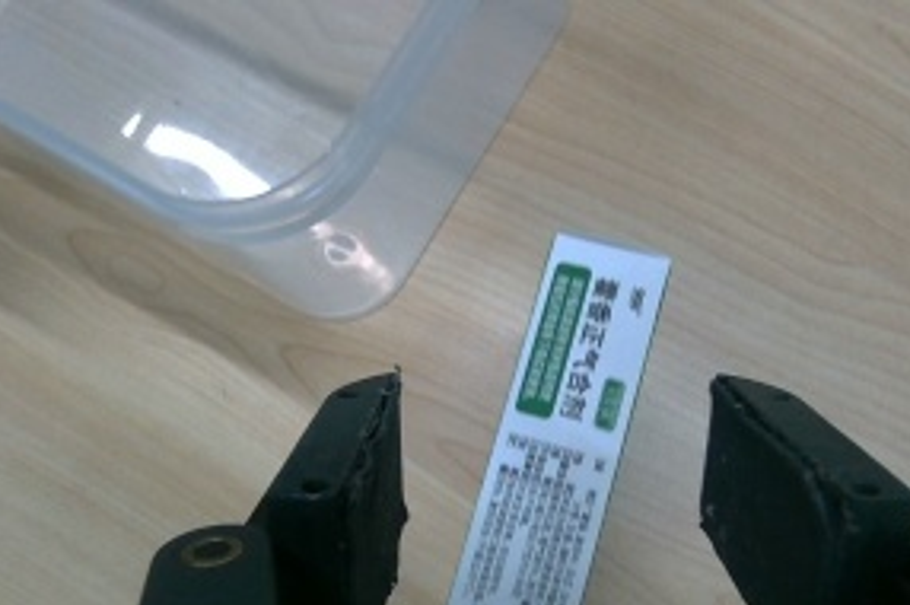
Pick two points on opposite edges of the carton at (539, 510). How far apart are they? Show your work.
Actual size ≈ 2.7 cm
Edges: (481, 495), (601, 527)
Size in the image = √((601 − 481)² + (527 − 495)²) = 124 px
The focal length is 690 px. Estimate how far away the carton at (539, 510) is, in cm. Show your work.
Distance = focal length × actual size / size in the image = 690 × 2.7 / 124 = 15.0 cm
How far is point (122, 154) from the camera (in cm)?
27.1
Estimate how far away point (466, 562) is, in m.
0.15
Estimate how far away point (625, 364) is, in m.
0.15
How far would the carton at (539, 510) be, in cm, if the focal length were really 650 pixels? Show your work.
Distance = focal length × actual size / size in the image = 650 × 2.7 / 124 = 14.2 cm
